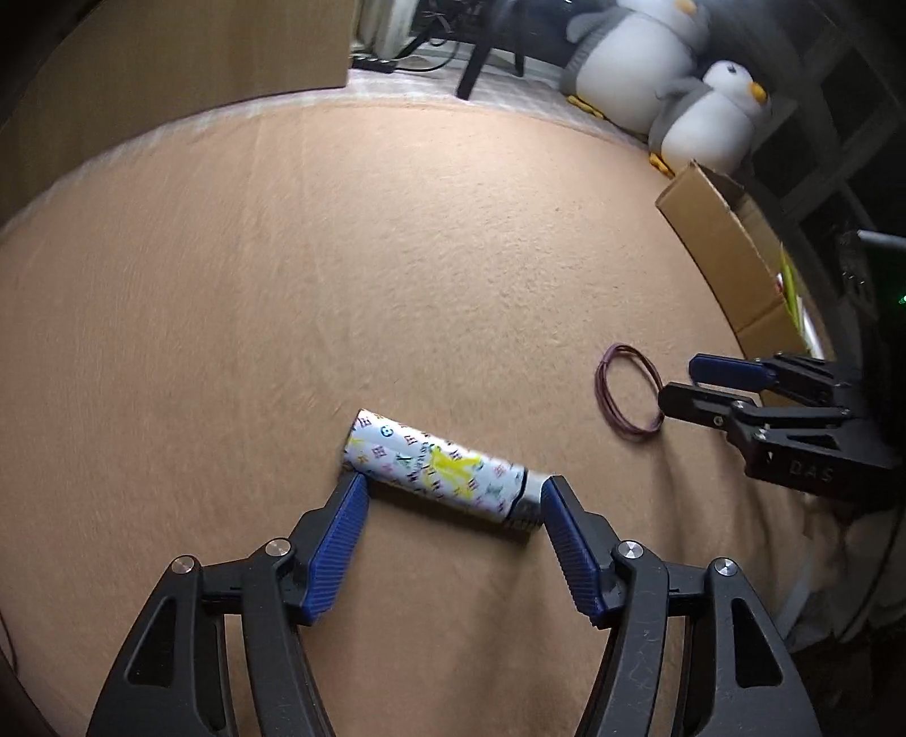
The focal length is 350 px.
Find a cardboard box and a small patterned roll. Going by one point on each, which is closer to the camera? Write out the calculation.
Cardboard box: at (718, 223), depth ≈ 21.3 cm
Small patterned roll: at (388, 451), depth ≈ 11.5 cm
Comparison: 11.5 < 21.3
Closer: small patterned roll
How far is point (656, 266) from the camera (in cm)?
23.0
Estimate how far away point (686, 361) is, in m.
0.202
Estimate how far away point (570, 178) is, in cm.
24.0
